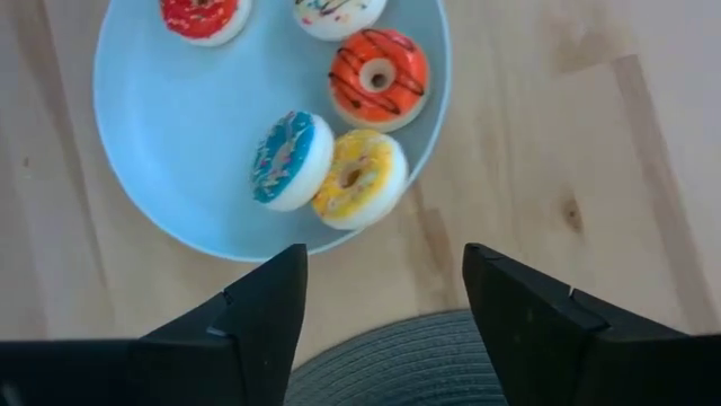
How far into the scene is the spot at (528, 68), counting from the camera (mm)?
180 millimeters
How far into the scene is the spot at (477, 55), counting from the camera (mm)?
184 millimeters
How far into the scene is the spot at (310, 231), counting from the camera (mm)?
188 millimeters
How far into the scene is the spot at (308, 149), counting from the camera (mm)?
156 millimeters
